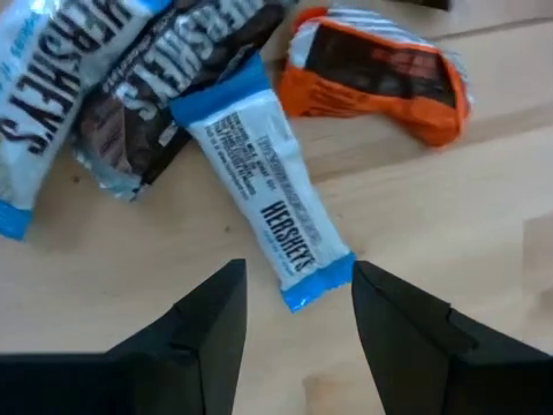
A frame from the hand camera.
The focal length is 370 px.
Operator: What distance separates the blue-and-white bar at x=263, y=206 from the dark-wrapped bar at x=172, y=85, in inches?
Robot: It's about 2 in.
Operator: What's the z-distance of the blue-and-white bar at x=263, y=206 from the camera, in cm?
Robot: 13 cm from the camera.
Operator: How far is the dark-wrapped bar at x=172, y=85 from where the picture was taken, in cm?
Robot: 11 cm.
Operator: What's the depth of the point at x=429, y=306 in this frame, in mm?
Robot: Roughly 76 mm.
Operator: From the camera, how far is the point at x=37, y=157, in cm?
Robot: Approximately 10 cm.
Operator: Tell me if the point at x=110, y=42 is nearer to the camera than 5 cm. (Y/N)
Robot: N
